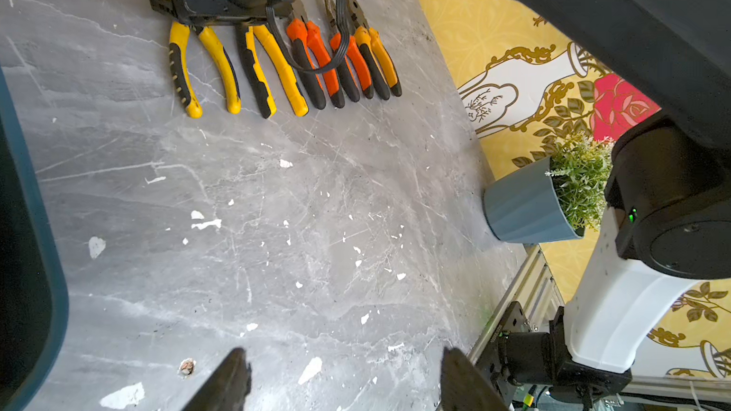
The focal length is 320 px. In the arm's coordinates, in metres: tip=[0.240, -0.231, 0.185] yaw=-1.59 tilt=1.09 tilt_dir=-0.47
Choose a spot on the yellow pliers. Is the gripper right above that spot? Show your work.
Yellow pliers: pixel (207, 35)
Spot straight below the gripper: (176, 356)
Error right in the image ≈ -0.031 m, after correcting for the viewing angle (in raw pixels, the point is right of the landing spot)
Error up in the image ≈ 0.251 m
Image right, in the arm's axes = (cos(yaw), sin(yaw)) = (cos(-1.59), sin(-1.59)) = (-0.019, -1.000)
Image up, in the arm's axes = (-sin(yaw), cos(yaw)) = (1.000, -0.019)
Move = error right · image right + error up · image up = -0.031 · (-0.019, -1.000) + 0.251 · (1.000, -0.019) = (0.252, 0.026) m
New position = tip + move = (0.240, -0.231) + (0.252, 0.026) = (0.492, -0.205) m
Length of the move = √(0.252² + 0.026²) = 0.253 m
Lined up (within 0.02 m)? 0.253 ≥ 0.02, so no
